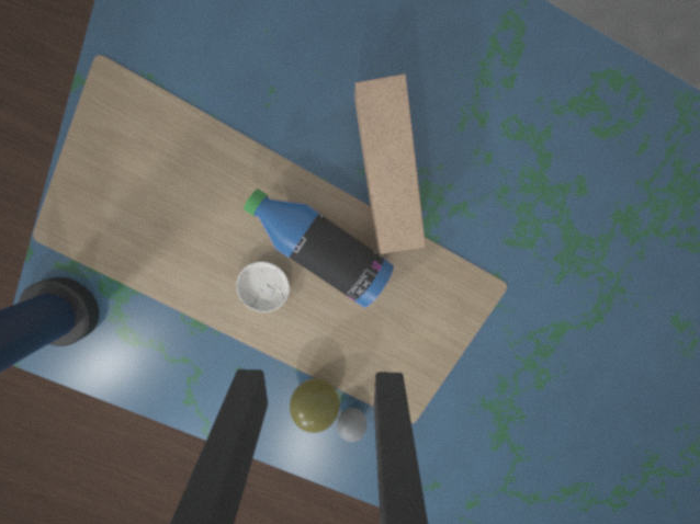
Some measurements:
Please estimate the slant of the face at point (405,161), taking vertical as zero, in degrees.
90 deg
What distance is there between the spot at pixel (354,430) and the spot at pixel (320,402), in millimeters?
72 millimetres
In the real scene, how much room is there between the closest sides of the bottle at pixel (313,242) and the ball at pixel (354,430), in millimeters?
159 millimetres
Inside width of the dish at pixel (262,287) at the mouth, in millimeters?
64 millimetres
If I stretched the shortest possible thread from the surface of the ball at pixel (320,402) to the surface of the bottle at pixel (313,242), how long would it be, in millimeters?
119 millimetres
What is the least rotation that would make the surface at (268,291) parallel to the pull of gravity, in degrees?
90 deg
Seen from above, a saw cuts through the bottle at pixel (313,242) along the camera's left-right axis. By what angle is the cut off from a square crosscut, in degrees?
53 deg
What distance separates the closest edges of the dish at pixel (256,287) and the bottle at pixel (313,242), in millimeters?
27 millimetres
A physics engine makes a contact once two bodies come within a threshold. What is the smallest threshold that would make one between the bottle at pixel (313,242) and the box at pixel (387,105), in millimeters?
5 millimetres
